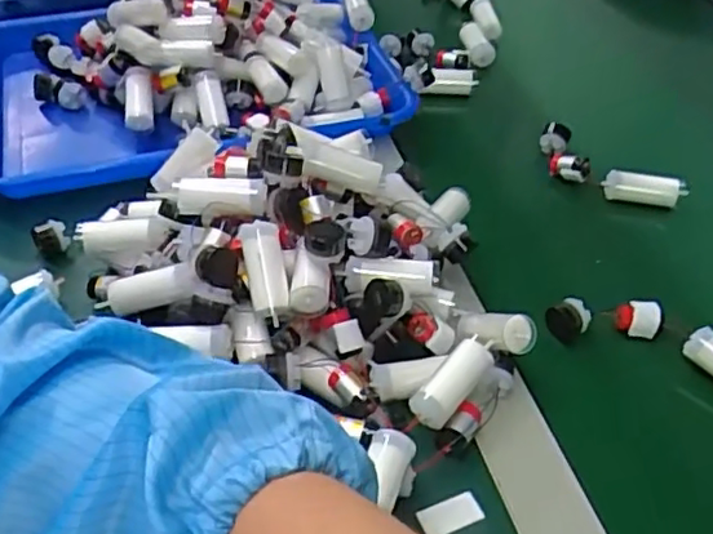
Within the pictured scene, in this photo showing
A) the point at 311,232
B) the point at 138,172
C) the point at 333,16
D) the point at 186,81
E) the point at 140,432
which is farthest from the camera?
the point at 333,16

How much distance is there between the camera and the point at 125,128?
23.72 inches

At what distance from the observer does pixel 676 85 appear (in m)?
0.932

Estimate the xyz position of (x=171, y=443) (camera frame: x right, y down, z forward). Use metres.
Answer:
(-0.056, 0.053, 0.230)

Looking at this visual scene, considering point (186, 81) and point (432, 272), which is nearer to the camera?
point (432, 272)

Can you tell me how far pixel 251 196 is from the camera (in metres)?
0.430

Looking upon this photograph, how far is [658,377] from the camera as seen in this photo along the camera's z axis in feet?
1.588

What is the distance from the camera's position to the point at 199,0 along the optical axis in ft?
2.007

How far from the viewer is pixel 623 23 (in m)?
0.920

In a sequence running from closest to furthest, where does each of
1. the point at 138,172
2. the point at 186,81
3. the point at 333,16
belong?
the point at 138,172 < the point at 186,81 < the point at 333,16

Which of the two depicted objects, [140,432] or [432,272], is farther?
[432,272]

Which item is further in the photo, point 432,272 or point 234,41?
point 234,41

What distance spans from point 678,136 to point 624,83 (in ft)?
0.341

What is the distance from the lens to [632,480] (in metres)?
0.523

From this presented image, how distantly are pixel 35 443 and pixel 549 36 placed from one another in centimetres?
83.8

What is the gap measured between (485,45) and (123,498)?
56.9 centimetres

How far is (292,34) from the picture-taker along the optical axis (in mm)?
621

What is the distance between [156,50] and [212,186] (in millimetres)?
195

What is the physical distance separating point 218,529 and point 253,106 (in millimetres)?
443

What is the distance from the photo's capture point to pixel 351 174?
45.4cm

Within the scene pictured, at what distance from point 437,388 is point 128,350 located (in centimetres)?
15.5

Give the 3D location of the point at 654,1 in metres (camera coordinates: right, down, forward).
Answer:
(0.347, -0.310, 0.893)

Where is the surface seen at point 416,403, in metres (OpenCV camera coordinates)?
(0.030, 0.069, 0.388)
